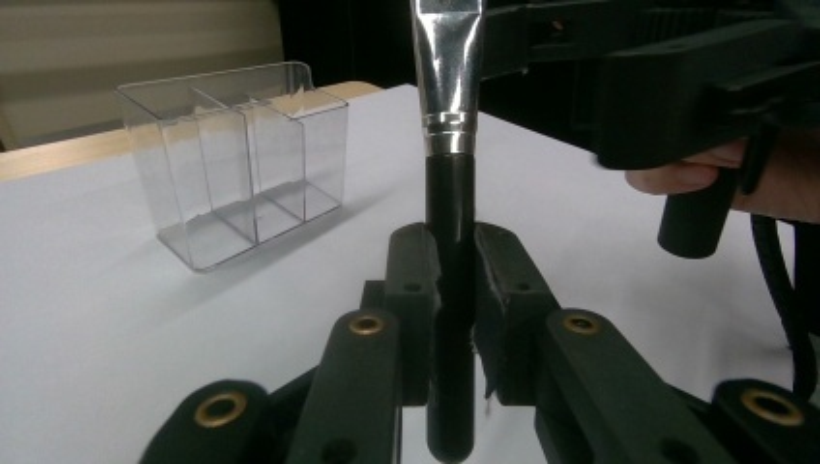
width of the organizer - 130 millimetres
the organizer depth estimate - 235 millimetres
